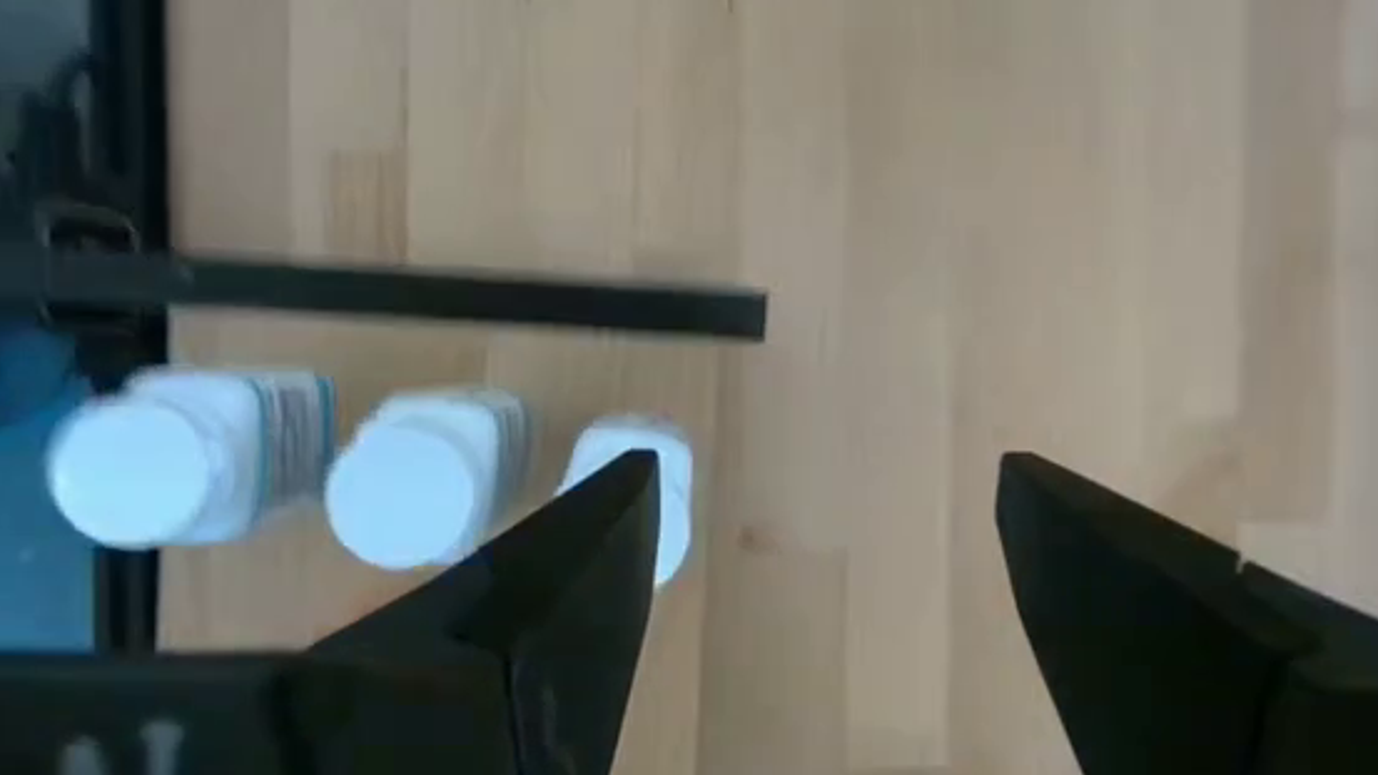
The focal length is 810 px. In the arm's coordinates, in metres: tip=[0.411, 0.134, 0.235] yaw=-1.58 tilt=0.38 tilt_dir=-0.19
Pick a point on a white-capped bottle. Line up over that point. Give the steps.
White-capped bottle: at (190, 454)
Where the gripper would land: (730, 404)
Gap right in the image: about -0.149 m
Gap up in the image: about -0.008 m
Image right, in the arm's axes = (cos(yaw), sin(yaw)) = (cos(-1.58), sin(-1.58)) = (-0.009, -1.000)
Image up, in the arm's axes = (-sin(yaw), cos(yaw)) = (1.000, -0.009)
Move = gap right * image right + gap up * image up = -0.149 * (-0.009, -1.000) + (-0.008) * (1.000, -0.009) = (-0.007, 0.149) m
Target = tip + move = (0.411, 0.134) + (-0.007, 0.149) = (0.404, 0.283) m
Distance to move = sqrt((-0.007)^2 + 0.149^2) = 0.149 m
Already lined up (within 0.02 m)? 0.149 >= 0.02, so no
